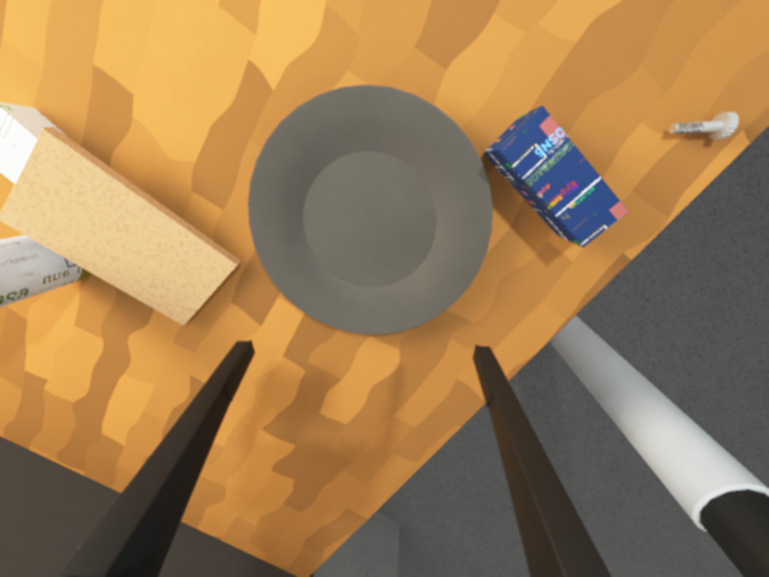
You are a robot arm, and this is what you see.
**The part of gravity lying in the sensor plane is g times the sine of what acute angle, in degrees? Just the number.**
21

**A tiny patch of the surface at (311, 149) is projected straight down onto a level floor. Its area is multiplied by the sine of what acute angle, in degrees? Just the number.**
73

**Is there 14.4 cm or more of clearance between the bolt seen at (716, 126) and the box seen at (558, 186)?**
Nope

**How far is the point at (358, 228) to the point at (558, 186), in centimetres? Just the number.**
17.3

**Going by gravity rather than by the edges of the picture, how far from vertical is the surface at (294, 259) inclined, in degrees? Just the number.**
73

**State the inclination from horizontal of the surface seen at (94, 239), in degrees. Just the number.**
13

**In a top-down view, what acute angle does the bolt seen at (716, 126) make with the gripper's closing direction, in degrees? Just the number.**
3

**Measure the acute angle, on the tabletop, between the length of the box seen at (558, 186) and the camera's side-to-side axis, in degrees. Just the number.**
43

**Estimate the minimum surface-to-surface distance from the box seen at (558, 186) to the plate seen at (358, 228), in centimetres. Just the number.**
0.7

